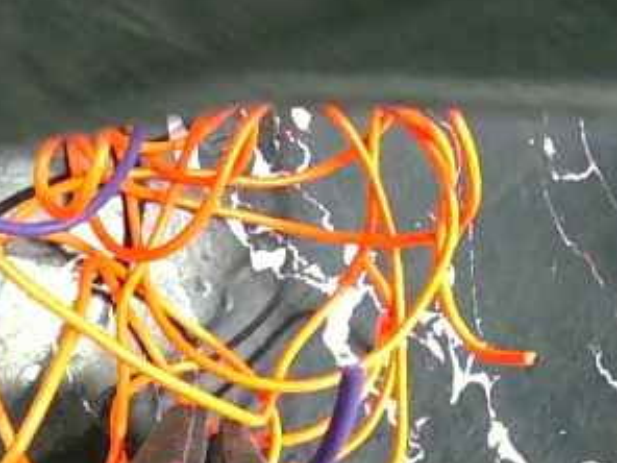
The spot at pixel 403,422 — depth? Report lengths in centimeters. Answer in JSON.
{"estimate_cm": 19.4}
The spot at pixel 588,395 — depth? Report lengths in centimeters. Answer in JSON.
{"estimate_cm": 23.4}
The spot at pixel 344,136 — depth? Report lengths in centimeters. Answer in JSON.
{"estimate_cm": 18.0}
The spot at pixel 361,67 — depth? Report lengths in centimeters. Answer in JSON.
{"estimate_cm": 6.4}
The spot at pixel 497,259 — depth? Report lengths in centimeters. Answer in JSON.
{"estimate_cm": 21.3}
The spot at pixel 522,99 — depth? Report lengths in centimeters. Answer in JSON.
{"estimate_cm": 6.7}
